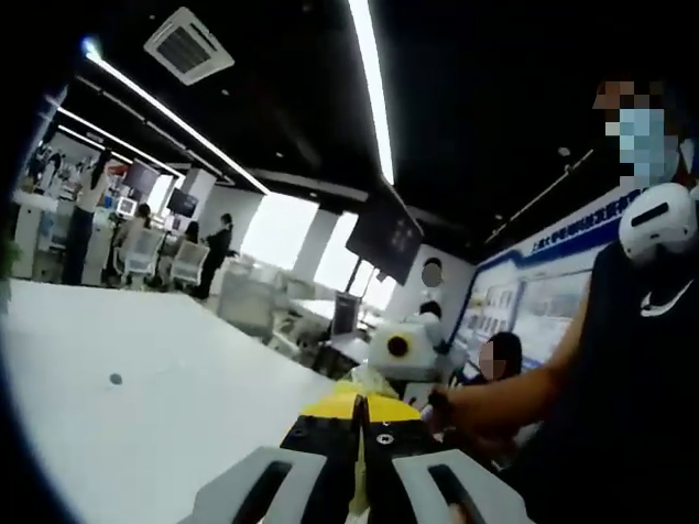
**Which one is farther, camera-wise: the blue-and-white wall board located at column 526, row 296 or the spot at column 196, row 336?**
The blue-and-white wall board located at column 526, row 296.

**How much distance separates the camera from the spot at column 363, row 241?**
I'd say 3.1ft.

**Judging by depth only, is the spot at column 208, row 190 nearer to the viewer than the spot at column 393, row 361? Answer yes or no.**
No.

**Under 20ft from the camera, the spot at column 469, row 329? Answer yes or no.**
Yes.

